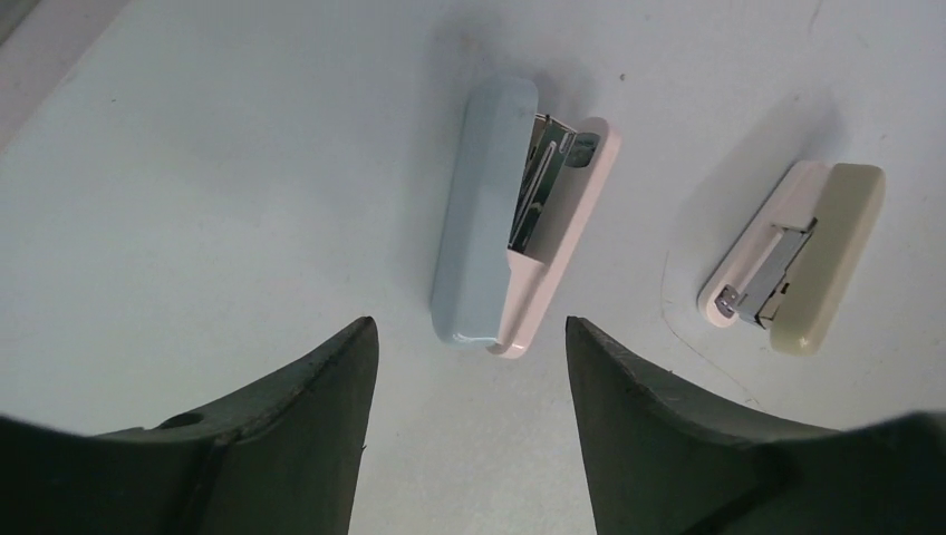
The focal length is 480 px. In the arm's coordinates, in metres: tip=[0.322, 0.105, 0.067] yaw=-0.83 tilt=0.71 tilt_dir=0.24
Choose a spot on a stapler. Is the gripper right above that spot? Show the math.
Stapler: pixel (533, 162)
Spot straight below the gripper: (420, 278)
Offset right in the picture ≈ 0.040 m
Offset up in the picture ≈ 0.048 m
Picture right, in the arm's axes = (cos(yaw), sin(yaw)) = (cos(-0.83), sin(-0.83)) = (0.675, -0.738)
Picture up, in the arm's axes = (-sin(yaw), cos(yaw)) = (0.738, 0.675)
Move = offset right × picture right + offset up × picture up = 0.040 × (0.675, -0.738) + 0.048 × (0.738, 0.675) = (0.062, 0.003) m
Target = tip + move = (0.322, 0.105) + (0.062, 0.003) = (0.384, 0.108) m
Distance to move = √(0.062² + 0.003²) = 0.062 m
Lined up (within 0.02 m)? 0.062 ≥ 0.02, so no
